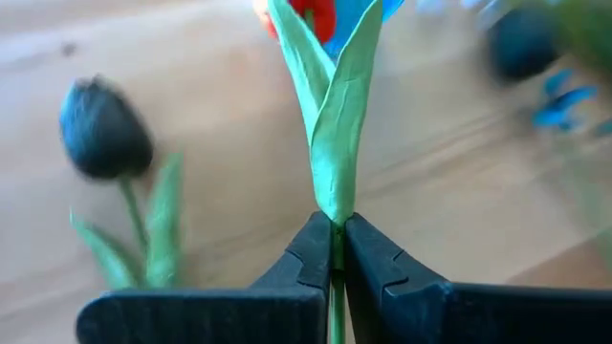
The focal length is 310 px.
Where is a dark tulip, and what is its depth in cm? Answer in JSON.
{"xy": [107, 141], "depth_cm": 13.8}
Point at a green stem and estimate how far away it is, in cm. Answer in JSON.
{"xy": [124, 181], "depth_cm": 15.6}
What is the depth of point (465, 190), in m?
0.18
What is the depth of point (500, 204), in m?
0.18
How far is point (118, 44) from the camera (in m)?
0.18
